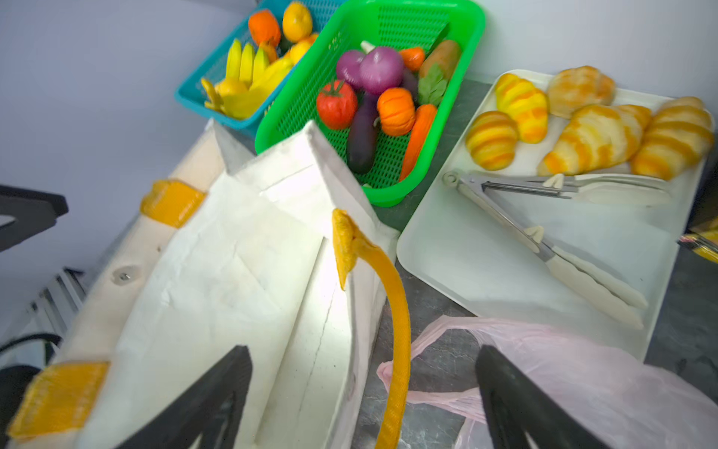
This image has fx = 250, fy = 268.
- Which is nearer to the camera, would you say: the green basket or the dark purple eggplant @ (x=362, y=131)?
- The dark purple eggplant.
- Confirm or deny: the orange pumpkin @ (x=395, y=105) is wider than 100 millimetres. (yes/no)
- No.
